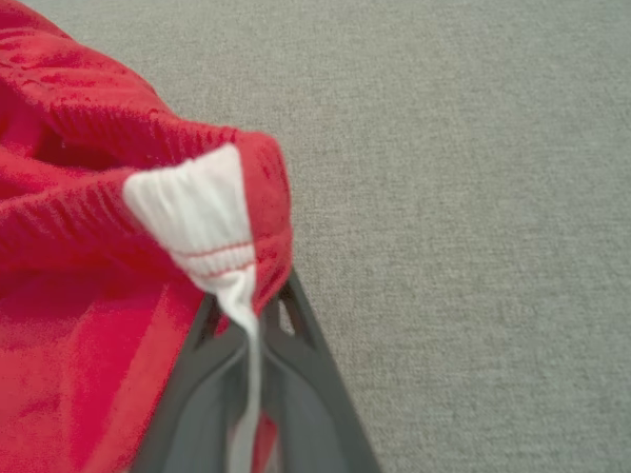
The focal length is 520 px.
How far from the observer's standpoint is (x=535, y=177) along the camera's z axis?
0.21 meters

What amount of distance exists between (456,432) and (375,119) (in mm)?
132

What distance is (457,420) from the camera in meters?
0.16

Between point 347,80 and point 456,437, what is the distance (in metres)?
0.16

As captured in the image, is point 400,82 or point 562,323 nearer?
point 562,323

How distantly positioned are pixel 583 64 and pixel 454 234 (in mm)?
122

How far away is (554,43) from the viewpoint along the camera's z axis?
266 millimetres

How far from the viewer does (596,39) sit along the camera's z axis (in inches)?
10.59

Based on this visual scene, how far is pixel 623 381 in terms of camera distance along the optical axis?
167mm

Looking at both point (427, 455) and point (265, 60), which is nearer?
point (427, 455)

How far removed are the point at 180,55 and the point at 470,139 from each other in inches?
6.02

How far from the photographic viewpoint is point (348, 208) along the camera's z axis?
202 mm

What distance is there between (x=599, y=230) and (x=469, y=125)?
0.213ft

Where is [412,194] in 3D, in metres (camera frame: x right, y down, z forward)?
(0.037, -0.016, 0.207)

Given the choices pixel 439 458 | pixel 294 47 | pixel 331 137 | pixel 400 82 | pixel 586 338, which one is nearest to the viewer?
pixel 439 458

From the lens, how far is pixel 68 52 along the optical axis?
14.0cm

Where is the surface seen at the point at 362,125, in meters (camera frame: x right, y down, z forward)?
(0.020, -0.048, 0.230)

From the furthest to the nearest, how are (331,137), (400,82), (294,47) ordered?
(294,47) > (400,82) > (331,137)

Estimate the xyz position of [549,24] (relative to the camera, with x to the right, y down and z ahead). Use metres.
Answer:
(0.117, -0.107, 0.278)

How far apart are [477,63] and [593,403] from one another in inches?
6.29

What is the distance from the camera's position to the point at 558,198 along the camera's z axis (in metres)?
0.21

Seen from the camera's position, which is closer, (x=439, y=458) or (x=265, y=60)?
(x=439, y=458)

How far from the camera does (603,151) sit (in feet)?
0.72
